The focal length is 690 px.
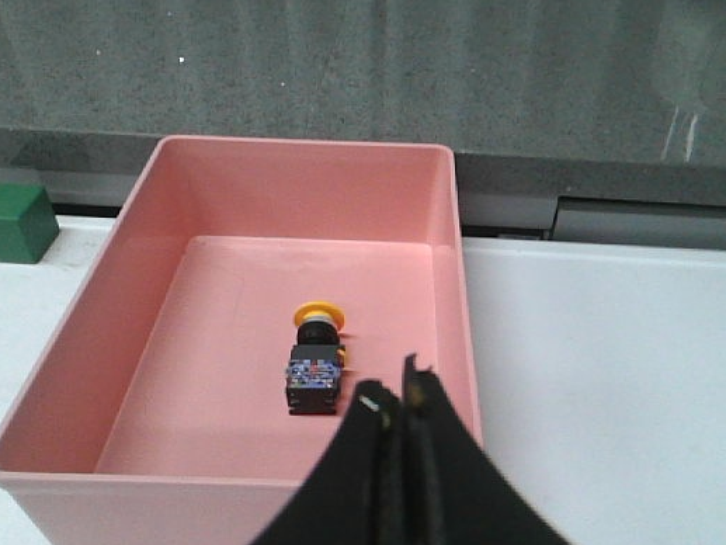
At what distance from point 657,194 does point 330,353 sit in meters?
0.318

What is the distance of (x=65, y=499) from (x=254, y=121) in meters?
0.357

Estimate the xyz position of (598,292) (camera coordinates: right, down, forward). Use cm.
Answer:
(19.8, 1.7, 57.7)

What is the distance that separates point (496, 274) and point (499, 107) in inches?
6.30

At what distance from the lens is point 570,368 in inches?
20.32

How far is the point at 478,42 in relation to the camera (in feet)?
2.438

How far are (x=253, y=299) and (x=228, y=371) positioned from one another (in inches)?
2.97

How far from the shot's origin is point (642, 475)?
45.0 cm

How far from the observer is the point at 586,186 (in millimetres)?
585

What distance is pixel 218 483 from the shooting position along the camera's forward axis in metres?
0.330

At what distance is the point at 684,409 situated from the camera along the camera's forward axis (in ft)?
1.603

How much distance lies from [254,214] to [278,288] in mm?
76

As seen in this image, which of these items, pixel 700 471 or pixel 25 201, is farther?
pixel 25 201

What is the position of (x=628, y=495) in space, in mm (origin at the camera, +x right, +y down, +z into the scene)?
(167, 140, 439)

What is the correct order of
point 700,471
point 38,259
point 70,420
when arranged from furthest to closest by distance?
point 38,259 → point 700,471 → point 70,420

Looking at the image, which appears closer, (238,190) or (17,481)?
(17,481)

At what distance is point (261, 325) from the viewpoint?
54.3 centimetres

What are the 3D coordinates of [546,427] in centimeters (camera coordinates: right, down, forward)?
(12.6, 10.6, 47.7)

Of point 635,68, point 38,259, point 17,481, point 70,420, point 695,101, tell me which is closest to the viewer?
point 17,481

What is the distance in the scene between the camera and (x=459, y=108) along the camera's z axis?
631 millimetres

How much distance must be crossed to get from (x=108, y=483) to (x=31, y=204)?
33.4cm

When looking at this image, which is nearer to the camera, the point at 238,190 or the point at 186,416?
the point at 186,416

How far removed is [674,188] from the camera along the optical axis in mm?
577
